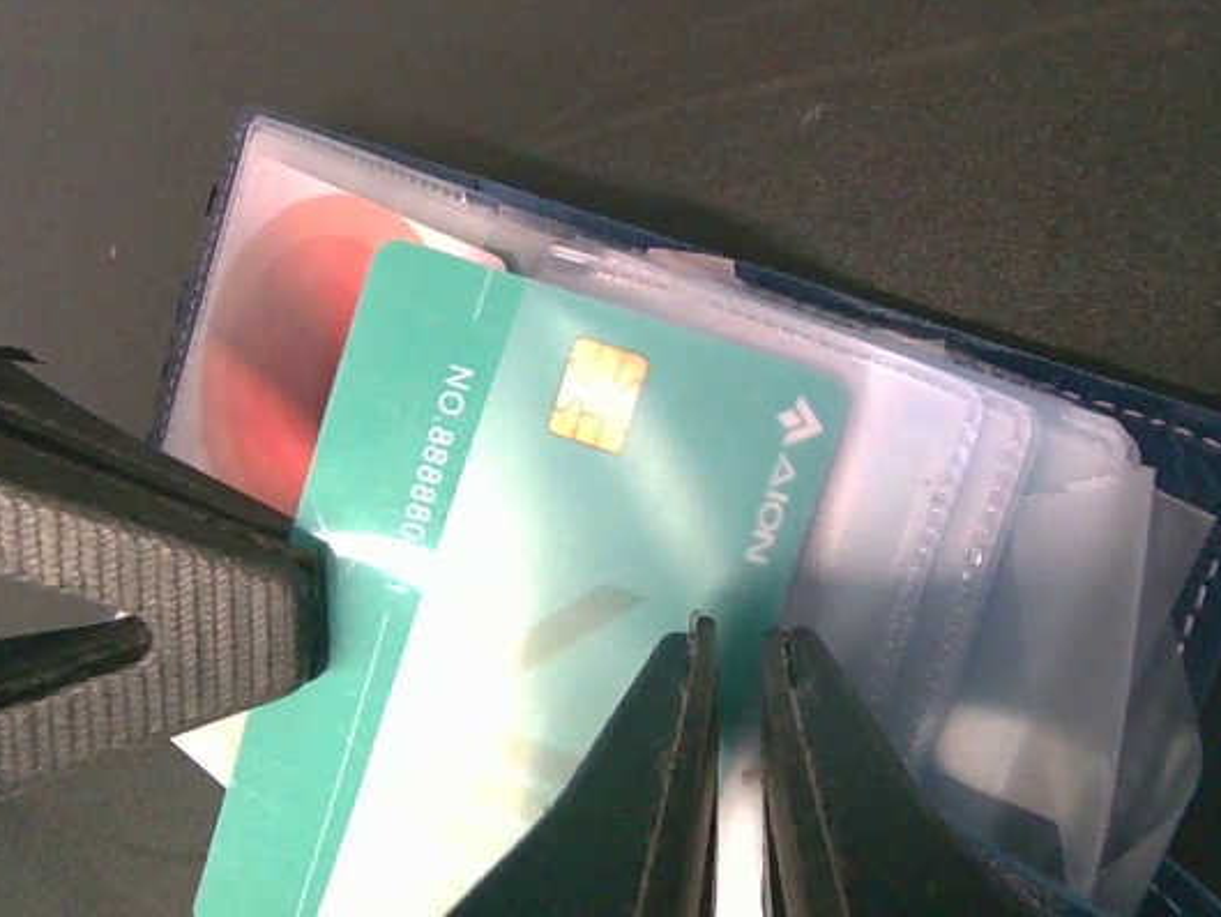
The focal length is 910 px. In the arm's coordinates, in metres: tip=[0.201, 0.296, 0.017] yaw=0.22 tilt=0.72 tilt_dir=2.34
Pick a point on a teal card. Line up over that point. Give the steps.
Teal card: pixel (556, 473)
Spot straight below the gripper: (740, 680)
Gap right in the picture ≈ -0.017 m
Gap up in the picture ≈ 0.022 m
Picture right, in the arm's axes = (cos(yaw), sin(yaw)) = (cos(0.22), sin(0.22)) = (0.976, 0.218)
Picture up, in the arm's axes = (-sin(yaw), cos(yaw)) = (-0.218, 0.976)
Move = gap right · picture right + gap up · picture up = -0.017 · (0.976, 0.218) + 0.022 · (-0.218, 0.976) = (-0.021, 0.018) m
New position = tip + move = (0.201, 0.296) + (-0.021, 0.018) = (0.180, 0.314) m
Distance to move = √((-0.021)² + 0.018²) = 0.028 m
Lined up to begin with (within 0.02 m)? 0.028 ≥ 0.02, so no
